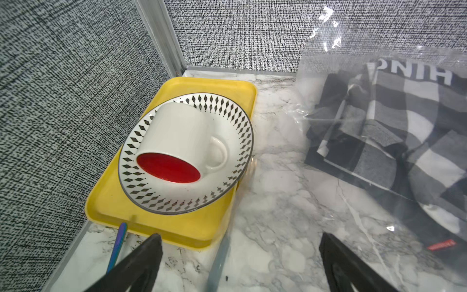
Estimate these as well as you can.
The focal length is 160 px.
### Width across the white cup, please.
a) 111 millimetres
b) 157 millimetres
a

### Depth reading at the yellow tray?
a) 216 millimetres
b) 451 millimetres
a

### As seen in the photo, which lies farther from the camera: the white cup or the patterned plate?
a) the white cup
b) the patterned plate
b

